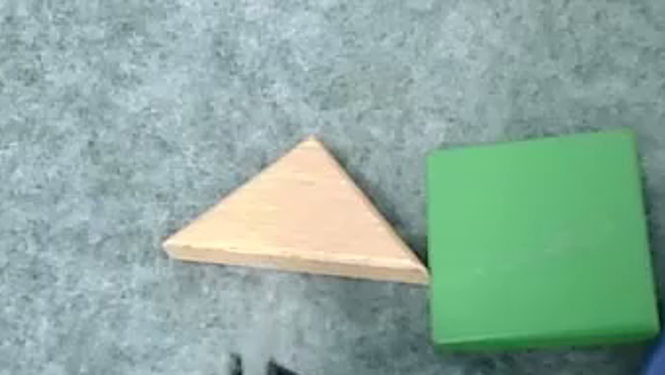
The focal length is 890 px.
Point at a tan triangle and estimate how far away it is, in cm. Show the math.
Location: (297, 218)
Edge pixels: (295, 271), (308, 138)
Size in pixels = sqrt((308 - 295)^2 + (271 - 138)^2) = 134 px
Actual size: about 2.7 cm
Distance = focal length * actual size / size in pixels = 890 * 2.7 / 134 = 17.9 cm
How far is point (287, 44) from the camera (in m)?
0.185
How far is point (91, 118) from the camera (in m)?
0.188
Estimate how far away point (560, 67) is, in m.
0.175
